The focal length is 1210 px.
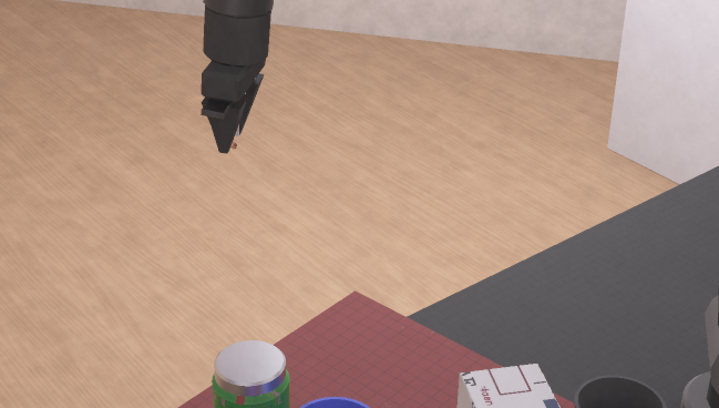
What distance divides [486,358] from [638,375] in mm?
157

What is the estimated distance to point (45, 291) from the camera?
2656 millimetres

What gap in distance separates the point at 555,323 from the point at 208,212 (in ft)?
5.663

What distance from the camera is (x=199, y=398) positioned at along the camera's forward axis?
3.959 feet

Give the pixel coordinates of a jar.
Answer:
[250,396]

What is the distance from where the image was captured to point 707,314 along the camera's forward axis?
3.802 feet

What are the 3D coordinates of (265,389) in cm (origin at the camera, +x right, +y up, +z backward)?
(-8.0, -15.7, -102.5)

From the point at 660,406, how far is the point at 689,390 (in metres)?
0.148

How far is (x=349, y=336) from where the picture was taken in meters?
1.296

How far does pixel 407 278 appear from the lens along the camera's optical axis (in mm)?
2713

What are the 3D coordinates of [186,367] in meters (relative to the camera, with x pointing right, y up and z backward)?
(-0.348, -0.329, -2.437)

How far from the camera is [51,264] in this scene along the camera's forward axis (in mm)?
2744

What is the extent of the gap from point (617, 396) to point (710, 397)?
0.132 meters

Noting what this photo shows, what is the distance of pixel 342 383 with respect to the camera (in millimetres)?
1230

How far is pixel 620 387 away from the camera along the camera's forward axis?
3.512 feet
